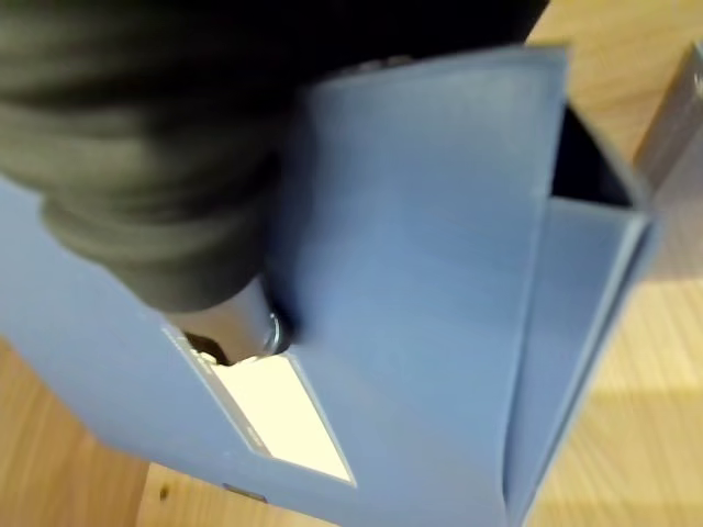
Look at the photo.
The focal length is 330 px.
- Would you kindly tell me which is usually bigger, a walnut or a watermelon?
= A watermelon.
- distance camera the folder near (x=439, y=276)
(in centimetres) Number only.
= 7.2
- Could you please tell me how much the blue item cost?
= Sorry, the photo can't show that.
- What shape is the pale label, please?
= The pale label looks rectangular.
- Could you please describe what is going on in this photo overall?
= A blue folder or binder with a pale label lies on a light wooden surface. A dark, blurry ribbed part, probably belonging to the gripper, covers the upper left of the view. Part of a greyish object can also be seen at the right edge.
